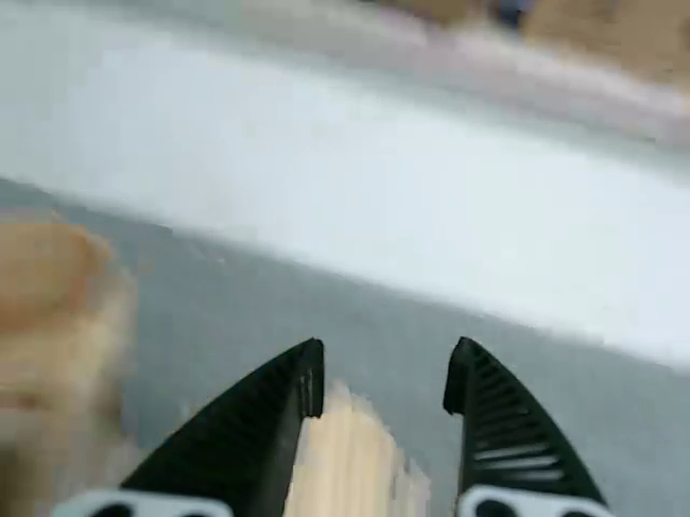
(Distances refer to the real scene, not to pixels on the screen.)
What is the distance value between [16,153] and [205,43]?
0.814 ft

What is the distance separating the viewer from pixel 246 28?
0.401 meters

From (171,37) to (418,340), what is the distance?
34.8 centimetres

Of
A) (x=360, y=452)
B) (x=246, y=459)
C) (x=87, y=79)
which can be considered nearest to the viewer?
(x=246, y=459)

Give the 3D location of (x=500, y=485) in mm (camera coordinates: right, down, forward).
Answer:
(23, 37, 79)

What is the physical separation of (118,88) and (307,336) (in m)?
0.285

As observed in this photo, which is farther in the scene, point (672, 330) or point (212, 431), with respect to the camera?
point (672, 330)

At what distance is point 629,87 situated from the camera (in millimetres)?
432

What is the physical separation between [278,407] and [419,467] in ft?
0.973

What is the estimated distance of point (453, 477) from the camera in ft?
1.184

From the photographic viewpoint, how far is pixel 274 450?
8.8cm

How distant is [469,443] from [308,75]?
1.263ft

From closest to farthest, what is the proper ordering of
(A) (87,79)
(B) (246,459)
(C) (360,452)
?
(B) (246,459), (C) (360,452), (A) (87,79)

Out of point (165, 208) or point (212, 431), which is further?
point (165, 208)

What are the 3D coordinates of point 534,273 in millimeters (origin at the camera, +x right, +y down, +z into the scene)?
(185, 15, 516)

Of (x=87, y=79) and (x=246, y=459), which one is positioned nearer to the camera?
(x=246, y=459)

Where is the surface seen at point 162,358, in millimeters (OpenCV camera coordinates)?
(-155, 79, 385)

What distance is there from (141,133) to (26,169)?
14.7cm

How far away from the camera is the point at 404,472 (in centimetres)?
35.4

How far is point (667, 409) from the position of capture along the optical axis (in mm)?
476

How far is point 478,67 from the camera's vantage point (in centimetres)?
40.3

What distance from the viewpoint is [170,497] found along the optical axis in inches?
2.96

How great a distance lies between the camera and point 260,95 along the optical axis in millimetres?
432
